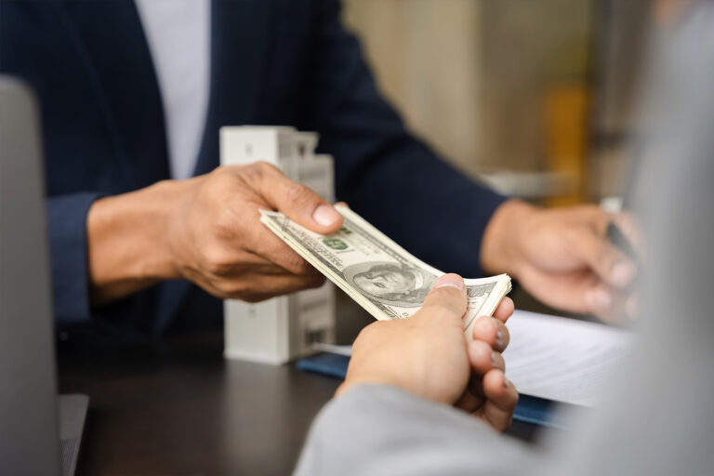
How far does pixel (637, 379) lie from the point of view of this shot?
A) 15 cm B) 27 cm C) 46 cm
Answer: C) 46 cm
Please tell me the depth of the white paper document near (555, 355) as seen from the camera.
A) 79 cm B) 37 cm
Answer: A) 79 cm
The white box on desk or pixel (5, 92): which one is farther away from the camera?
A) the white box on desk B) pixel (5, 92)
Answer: A) the white box on desk
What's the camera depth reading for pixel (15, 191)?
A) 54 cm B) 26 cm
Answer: A) 54 cm
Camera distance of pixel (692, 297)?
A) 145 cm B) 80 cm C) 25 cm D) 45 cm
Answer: D) 45 cm
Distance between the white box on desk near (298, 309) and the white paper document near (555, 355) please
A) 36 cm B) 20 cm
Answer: B) 20 cm
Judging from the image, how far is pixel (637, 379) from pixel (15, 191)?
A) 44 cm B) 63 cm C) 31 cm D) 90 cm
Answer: C) 31 cm
